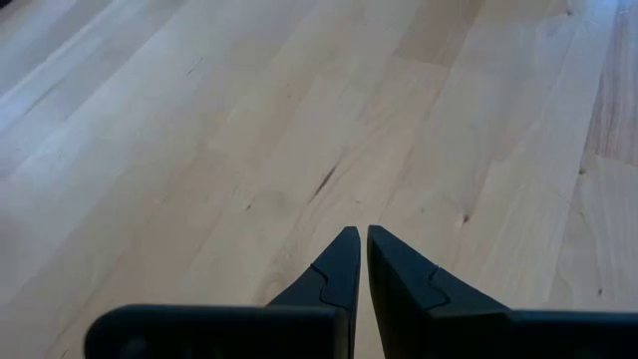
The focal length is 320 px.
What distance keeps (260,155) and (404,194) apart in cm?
10.3

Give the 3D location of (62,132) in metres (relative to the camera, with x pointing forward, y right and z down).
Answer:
(0.273, -0.222, -0.044)

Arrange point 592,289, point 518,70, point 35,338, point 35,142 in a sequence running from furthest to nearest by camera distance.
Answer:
point 35,142 > point 518,70 > point 35,338 > point 592,289

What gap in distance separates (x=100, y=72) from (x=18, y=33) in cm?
14.9

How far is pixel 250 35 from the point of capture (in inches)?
11.68

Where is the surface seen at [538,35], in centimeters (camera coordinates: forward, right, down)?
(24.8, 16.8, -11.5)

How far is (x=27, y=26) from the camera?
1.186 ft

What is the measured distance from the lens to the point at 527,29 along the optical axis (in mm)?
252

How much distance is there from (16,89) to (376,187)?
359mm

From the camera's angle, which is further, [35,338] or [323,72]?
[323,72]

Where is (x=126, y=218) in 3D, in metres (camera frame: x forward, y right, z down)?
(0.223, -0.136, 0.025)

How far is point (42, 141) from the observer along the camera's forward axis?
27.1 cm

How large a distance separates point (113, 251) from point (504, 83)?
0.967ft

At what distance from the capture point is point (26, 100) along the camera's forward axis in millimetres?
301

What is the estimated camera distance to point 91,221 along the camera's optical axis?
0.741 feet

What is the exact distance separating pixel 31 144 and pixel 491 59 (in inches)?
15.03

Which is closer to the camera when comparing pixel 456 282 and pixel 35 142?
pixel 456 282

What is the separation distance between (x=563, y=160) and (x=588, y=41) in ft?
0.366

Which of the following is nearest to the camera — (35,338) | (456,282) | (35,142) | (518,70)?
(456,282)

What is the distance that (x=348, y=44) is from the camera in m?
0.272

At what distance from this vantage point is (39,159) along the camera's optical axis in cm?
26.2

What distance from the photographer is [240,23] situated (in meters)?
0.308

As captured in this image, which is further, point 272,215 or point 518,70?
point 518,70
